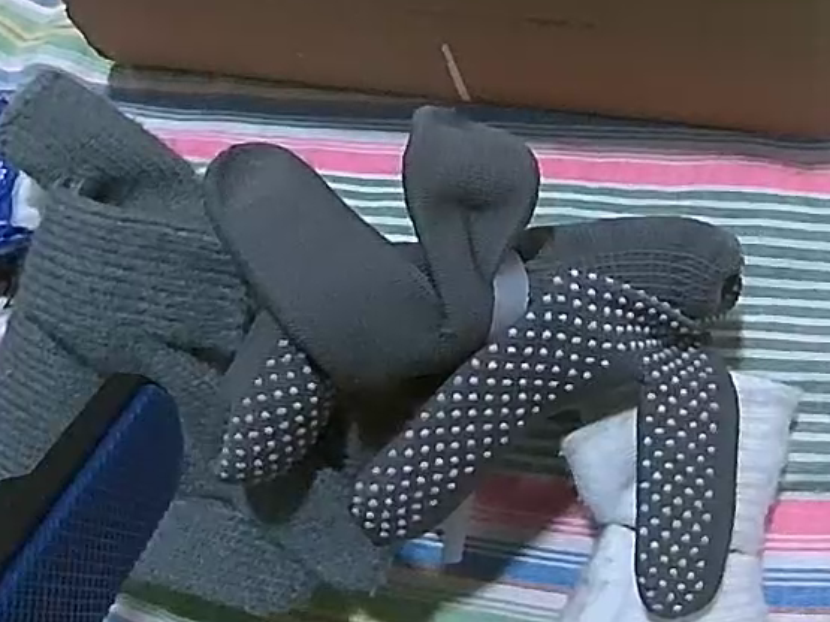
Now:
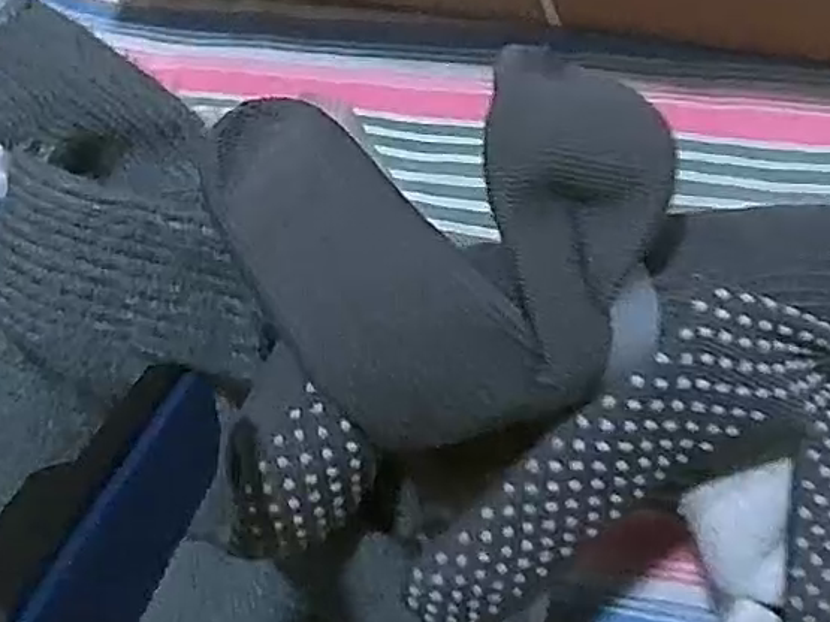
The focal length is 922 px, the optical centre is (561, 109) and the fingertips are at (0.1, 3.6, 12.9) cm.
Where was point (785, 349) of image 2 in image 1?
[624, 315]
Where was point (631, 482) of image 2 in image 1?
[513, 412]
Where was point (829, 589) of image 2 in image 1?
[672, 511]
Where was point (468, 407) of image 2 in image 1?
[395, 352]
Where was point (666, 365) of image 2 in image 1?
[533, 321]
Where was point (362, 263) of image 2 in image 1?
[320, 253]
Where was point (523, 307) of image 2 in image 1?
[432, 281]
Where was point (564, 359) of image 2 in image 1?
[461, 316]
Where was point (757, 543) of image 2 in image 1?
[618, 477]
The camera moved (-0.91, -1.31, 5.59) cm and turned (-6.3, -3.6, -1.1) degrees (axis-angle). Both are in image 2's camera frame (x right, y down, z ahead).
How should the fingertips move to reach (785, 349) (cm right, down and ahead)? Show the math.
Match in image 1: (624, 315)
Lens distortion: small
With the camera's turn undone = (624, 315) rotated by (6.3, 3.6, 1.1) degrees = (678, 213)
Parallax in y = 213 − 349 = -136 px
Pixels from centre = 213 − 109 = 104 px
Depth = (focal length × move down − pixels from centre × move ahead) / parallax = (922 × (-1.31) − 104 × 5.59) / (-136) = (-1207.82 − 581.36) / (-136) = -1789.18 / (-136) = 13.2 cm
Right of the camera ≈ 3.4 cm
Down from the camera ≈ 3.6 cm
Offset = (right, down, depth) − fingertips = (3.4, 3.6, 13.2) − (0.1, 3.6, 12.9) = (3.3, 0.0, 0.3) cm
Is that point where the fingertips would close? maybe
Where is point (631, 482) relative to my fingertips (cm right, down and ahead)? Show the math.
Match in image 1: (513, 412)
Lens distortion: large, but it has little effect on this depth
With the camera's turn undone = (513, 412) rotated by (6.3, 3.6, 1.1) degrees = (567, 302)
Parallax in y = 302 − 482 = -180 px
Pixels from centre = 302 − 109 = 193 px
Depth = (focal length × move down − pixels from centre × move ahead) / parallax = (922 × (-1.31) − 193 × 5.59) / (-180) = (-1207.82 − 1078.87) / (-180) = -2286.69 / (-180) = 12.7 cm
Right of the camera ≈ 1.0 cm
Down from the camera ≈ 5.5 cm
Offset = (right, down, depth) − fingertips = (1.0, 5.5, 12.7) − (0.1, 3.6, 12.9) = (0.9, 1.9, -0.2) cm
Is that point where the fingertips would close? maybe
